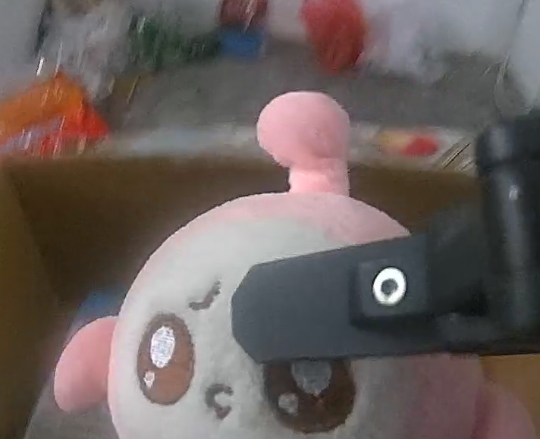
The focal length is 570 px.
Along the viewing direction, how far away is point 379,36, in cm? Point 379,36 is at a depth of 157.8cm.
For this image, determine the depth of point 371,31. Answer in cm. The depth of point 371,31 is 158.3cm.
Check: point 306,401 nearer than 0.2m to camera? yes
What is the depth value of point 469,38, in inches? The camera is separated from point 469,38 by 64.9in.
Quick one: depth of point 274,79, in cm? The z-distance from the camera to point 274,79 is 155.4cm.
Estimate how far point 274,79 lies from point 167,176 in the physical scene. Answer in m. Measured point to point, point 167,176 and point 274,79 are 1.328m apart.
